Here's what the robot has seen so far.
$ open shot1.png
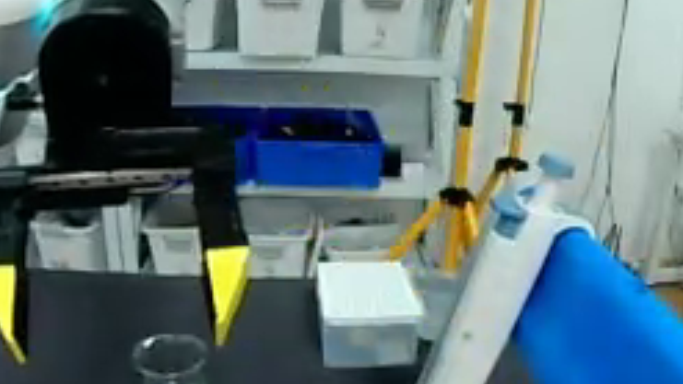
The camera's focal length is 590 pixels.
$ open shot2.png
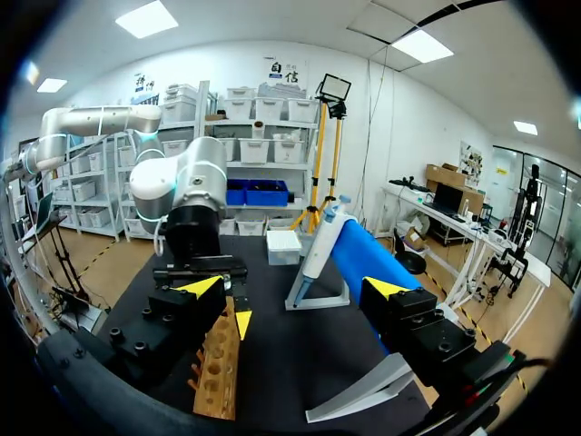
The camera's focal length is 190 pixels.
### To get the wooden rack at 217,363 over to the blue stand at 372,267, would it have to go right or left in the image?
right

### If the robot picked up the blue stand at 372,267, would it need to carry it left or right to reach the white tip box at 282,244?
left

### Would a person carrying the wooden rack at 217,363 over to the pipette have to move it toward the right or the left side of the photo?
right

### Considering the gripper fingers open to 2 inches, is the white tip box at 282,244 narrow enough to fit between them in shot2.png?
no

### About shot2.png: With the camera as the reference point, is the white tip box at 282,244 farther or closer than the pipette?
farther

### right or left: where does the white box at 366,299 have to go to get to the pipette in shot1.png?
right

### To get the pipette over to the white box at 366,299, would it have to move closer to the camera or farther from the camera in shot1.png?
farther

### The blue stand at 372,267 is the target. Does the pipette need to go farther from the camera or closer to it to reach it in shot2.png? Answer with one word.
closer

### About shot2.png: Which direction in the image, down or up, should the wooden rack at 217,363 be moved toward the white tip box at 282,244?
up

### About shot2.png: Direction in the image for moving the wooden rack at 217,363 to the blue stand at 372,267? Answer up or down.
up

